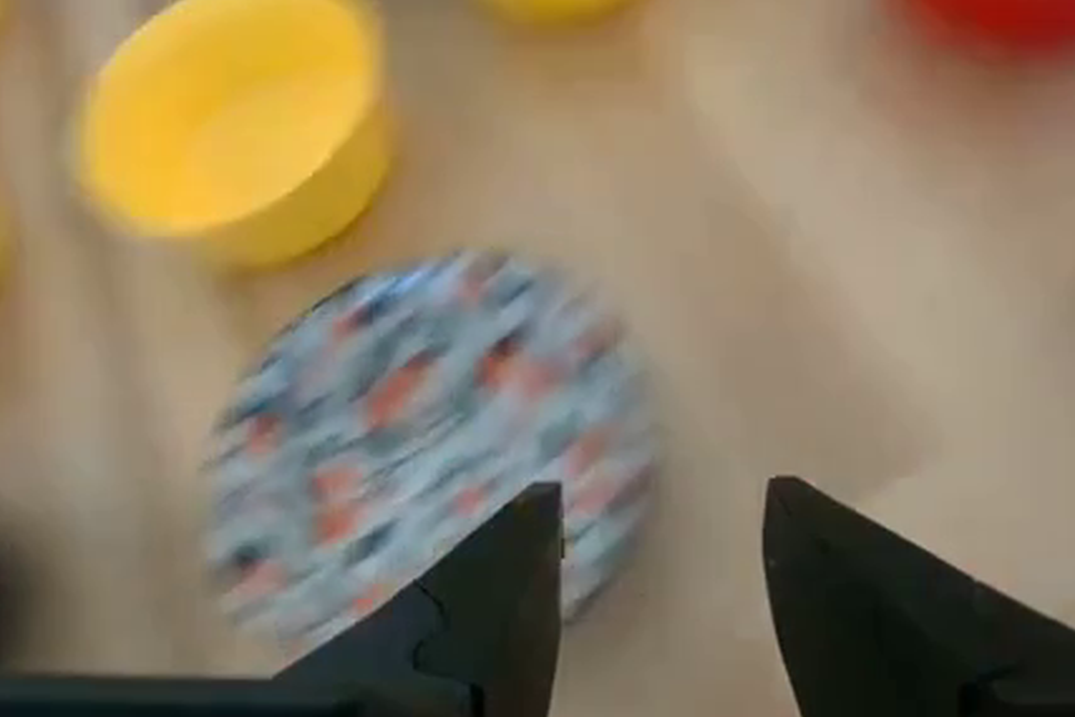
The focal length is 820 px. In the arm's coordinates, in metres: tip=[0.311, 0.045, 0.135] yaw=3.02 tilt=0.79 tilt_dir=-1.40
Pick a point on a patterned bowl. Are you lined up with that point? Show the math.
Patterned bowl: pixel (449, 391)
Where the gripper would land if lowered straight down: (756, 617)
Offset right in the picture ~ -0.085 m
Offset up in the picture ~ 0.067 m
Picture right, in the arm's axes = (cos(yaw), sin(yaw)) = (cos(3.02), sin(3.02)) = (-0.993, 0.121)
Picture up, in the arm's axes = (-sin(yaw), cos(yaw)) = (-0.121, -0.993)
Move = offset right * picture right + offset up * picture up = -0.085 * (-0.993, 0.121) + 0.067 * (-0.121, -0.993) = (0.076, -0.077) m
Goal = tip + move = (0.311, 0.045) + (0.076, -0.077) = (0.387, -0.032) m
Distance to move = sqrt(0.076**2 + (-0.077)**2) = 0.108 m
Lined up (within 0.02 m)? 0.108 >= 0.02, so no
